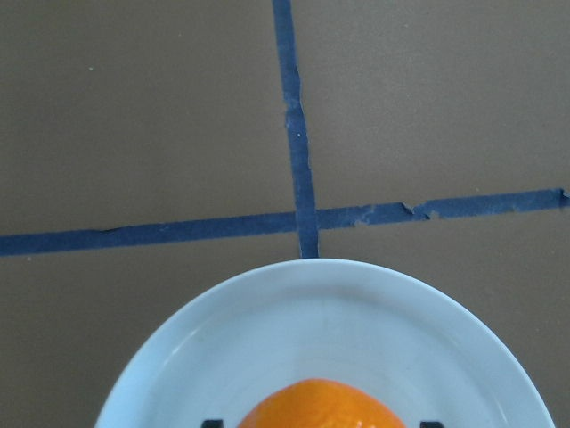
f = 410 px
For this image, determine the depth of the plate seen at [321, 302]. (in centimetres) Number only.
18.0

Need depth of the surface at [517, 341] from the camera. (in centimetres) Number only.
18.6

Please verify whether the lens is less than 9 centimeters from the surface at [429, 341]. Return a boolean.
False

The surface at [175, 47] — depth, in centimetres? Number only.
21.6

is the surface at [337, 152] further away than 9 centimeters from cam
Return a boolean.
True

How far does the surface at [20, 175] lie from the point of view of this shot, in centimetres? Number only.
20.1

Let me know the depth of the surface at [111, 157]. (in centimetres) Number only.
20.3

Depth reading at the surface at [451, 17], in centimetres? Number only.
22.1

